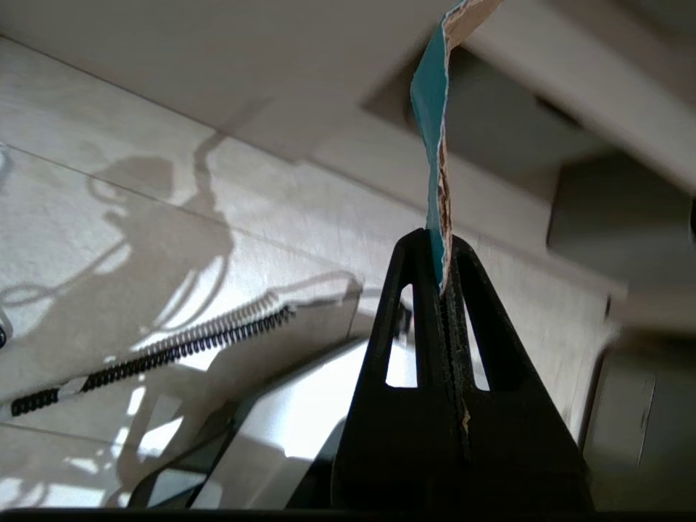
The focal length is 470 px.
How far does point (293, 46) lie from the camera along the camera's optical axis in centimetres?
45.4

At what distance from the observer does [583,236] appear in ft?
2.680

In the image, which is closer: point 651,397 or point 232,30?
point 232,30

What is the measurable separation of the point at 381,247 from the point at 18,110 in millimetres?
570

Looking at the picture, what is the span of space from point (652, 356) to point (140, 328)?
0.940 metres

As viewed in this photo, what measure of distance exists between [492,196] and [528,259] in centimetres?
15.2

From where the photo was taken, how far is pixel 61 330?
0.687 meters

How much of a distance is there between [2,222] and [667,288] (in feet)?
3.762

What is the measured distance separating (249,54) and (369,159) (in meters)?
0.354

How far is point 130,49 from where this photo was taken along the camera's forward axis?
0.555 m

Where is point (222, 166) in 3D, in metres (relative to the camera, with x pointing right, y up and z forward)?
(-0.197, 0.151, 0.771)

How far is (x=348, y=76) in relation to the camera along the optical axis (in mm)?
476

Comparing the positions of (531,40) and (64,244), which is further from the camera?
(64,244)

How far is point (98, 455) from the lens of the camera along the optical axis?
27.23 inches

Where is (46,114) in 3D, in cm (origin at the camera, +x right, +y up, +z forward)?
(-42.4, 20.7, 70.3)

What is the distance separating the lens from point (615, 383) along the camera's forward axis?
0.926 metres

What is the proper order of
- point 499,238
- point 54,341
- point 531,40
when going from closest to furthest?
point 531,40 → point 54,341 → point 499,238

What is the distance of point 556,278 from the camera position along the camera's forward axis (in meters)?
0.974

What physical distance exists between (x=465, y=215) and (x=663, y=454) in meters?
0.558

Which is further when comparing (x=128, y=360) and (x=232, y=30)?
(x=128, y=360)

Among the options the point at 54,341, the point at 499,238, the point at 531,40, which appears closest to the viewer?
the point at 531,40

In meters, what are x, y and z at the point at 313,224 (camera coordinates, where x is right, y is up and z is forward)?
(-0.057, 0.063, 0.811)

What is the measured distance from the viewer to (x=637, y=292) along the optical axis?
96.5cm
